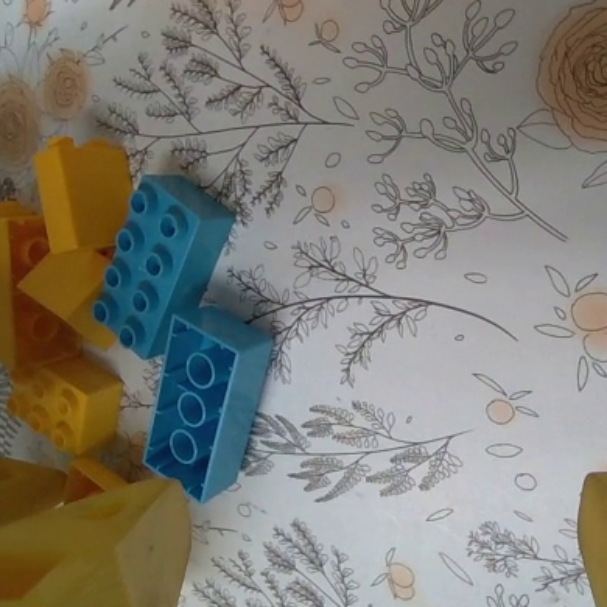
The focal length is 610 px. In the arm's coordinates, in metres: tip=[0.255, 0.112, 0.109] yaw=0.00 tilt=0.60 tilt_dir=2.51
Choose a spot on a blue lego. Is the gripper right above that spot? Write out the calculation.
Blue lego: pixel (173, 237)
Spot straight below the gripper: (541, 362)
Error right in the image ≈ -0.119 m
Error up in the image ≈ 0.037 m
Image right, in the arm's axes = (cos(yaw), sin(yaw)) = (cos(0.00), sin(0.00)) = (1.000, 0.000)
Image up, in the arm's axes = (-sin(yaw), cos(yaw)) = (0.000, 1.000)
Move = error right × image right + error up × image up = -0.119 × (1.000, 0.000) + 0.037 × (0.000, 1.000) = (-0.119, 0.037) m
Target = tip + move = (0.255, 0.112) + (-0.119, 0.037) = (0.136, 0.149) m
Length of the move = √((-0.119)² + 0.037²) = 0.125 m
Lined up (within 0.02 m)? 0.125 ≥ 0.02, so no
